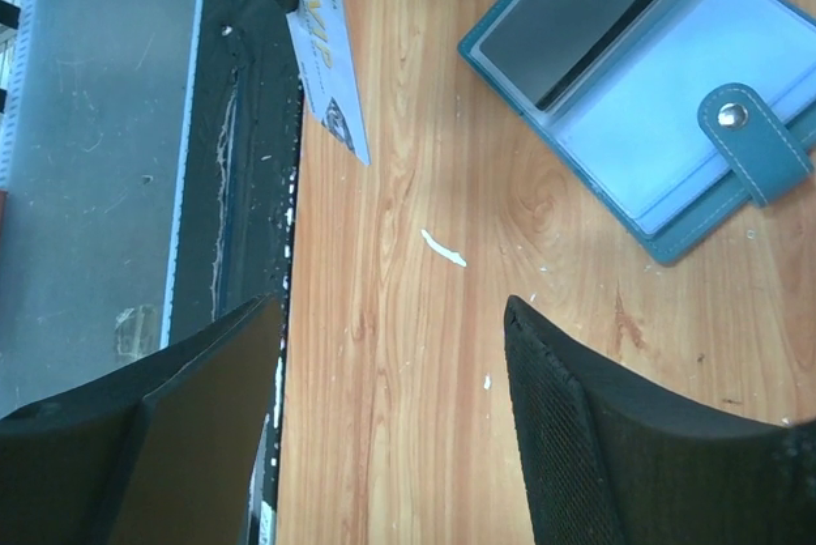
To place a cup beside the small white scrap at 447,254 on the side away from the white VIP credit card at 315,21, should it go right or left of the small white scrap at 447,254 in the image?
Answer:
right
From the camera's view, which side of the small white scrap at 447,254 should I push, right or left, to slide it toward the white VIP credit card at 315,21?
Answer:
right
Switching sharp focus from the white VIP credit card at 315,21 to the small white scrap at 447,254, should the focus distance move nearer or farther?
Answer:
farther
